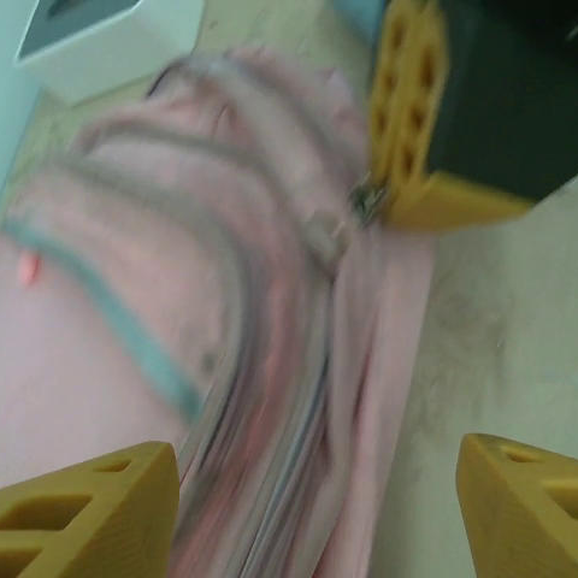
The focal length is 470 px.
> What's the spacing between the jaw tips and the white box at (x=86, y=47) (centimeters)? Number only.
44.4
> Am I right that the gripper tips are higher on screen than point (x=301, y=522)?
yes
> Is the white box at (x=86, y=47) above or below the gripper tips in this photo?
above
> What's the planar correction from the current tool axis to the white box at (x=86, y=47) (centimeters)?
20.0 left and 8.1 up
